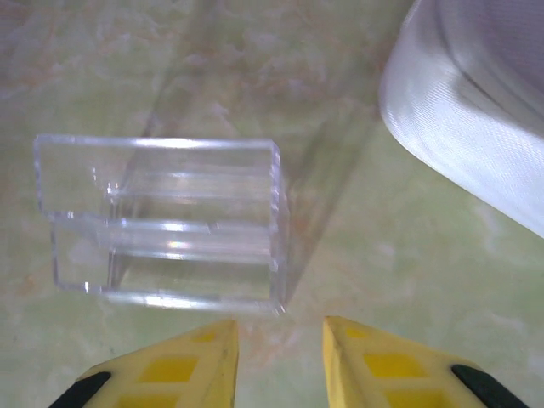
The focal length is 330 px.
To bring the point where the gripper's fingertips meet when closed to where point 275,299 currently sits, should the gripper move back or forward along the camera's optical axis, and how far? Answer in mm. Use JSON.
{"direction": "forward", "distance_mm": 93}

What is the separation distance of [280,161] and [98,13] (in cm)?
15.0

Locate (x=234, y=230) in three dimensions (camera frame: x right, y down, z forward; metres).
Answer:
(-0.023, 0.015, 0.190)

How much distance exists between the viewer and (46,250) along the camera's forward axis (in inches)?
7.95

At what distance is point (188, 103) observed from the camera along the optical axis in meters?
0.20

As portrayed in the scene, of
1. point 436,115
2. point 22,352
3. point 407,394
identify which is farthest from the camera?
point 22,352

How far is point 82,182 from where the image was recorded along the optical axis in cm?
20.1

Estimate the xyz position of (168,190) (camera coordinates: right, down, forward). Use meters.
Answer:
(-0.062, -0.008, 0.195)

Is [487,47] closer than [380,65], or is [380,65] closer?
[487,47]

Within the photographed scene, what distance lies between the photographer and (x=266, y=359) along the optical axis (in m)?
0.18

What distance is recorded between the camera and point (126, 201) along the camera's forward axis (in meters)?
0.20

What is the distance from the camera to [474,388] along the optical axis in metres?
0.06

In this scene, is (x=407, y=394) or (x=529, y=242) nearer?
(x=407, y=394)

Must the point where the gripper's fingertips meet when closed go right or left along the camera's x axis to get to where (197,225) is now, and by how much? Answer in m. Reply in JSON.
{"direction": "left", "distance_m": 0.046}

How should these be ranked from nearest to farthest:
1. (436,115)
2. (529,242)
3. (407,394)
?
(407,394), (436,115), (529,242)

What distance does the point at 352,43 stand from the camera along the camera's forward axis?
0.19m

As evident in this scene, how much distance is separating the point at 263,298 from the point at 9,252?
161 mm

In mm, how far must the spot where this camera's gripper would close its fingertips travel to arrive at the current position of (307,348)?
101

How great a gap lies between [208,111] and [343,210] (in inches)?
3.82

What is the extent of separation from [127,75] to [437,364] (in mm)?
215

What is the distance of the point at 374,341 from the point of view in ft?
0.24

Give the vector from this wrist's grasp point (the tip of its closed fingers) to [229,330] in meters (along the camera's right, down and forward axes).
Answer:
(-0.013, -0.005, -0.011)

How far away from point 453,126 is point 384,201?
0.06 m

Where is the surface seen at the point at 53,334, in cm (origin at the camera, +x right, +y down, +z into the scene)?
(-13.4, 7.9, 19.9)

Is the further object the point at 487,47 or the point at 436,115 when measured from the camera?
the point at 436,115

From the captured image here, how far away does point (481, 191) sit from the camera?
163 millimetres

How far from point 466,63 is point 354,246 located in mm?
107
